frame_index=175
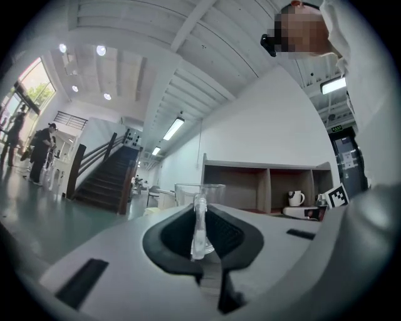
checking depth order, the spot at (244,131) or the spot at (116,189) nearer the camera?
spot at (244,131)
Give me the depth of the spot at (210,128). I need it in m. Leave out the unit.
1.96
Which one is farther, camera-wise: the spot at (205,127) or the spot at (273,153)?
spot at (205,127)
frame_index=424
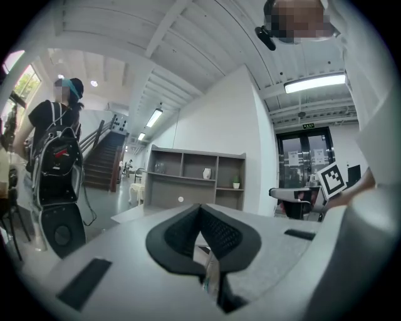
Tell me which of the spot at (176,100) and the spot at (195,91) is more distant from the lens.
spot at (176,100)
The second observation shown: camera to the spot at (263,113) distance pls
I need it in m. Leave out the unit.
1.20
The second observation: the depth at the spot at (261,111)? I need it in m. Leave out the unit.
1.13
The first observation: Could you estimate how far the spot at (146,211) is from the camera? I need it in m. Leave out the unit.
1.35
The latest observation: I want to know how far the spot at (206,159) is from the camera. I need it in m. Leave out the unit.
0.93
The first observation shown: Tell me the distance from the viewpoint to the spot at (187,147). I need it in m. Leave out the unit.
2.69
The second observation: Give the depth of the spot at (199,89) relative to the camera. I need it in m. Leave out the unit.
1.64
